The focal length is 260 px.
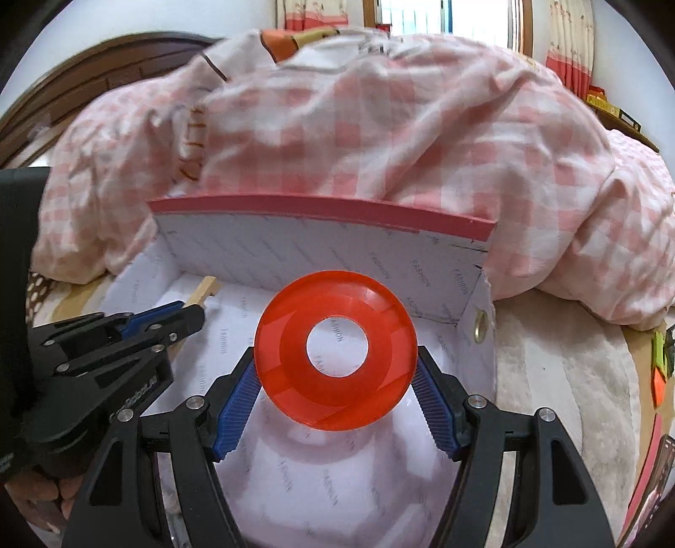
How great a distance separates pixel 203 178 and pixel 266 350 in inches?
6.91

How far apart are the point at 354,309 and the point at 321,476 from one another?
10.0cm

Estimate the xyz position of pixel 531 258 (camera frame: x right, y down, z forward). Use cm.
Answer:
(12.6, -1.6, 13.4)

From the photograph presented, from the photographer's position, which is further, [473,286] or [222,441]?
[473,286]

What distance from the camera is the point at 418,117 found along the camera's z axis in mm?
134

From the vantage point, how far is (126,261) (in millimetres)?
222

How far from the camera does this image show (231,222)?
0.584 feet

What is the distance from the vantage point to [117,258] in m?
0.230

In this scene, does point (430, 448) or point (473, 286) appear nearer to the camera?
point (430, 448)

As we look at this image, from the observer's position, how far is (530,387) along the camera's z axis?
0.459 ft

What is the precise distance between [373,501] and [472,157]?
21.0 centimetres

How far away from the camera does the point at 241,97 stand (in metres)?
0.147

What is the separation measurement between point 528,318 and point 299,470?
8.41 inches

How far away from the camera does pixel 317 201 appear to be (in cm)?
14.7

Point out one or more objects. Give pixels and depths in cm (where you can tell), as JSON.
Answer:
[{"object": "box", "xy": [352, 242], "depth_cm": 16.3}, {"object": "orange cone-shaped funnel", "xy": [295, 363], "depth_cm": 10.2}, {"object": "beige blanket", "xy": [561, 380]}, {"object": "dark wooden headboard", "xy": [106, 72]}]

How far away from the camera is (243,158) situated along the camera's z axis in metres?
0.165

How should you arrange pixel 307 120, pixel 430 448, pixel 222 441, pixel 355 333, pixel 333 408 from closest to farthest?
pixel 222 441
pixel 333 408
pixel 430 448
pixel 307 120
pixel 355 333

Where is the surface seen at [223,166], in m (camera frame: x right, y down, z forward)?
(-0.090, -0.092, 0.175)
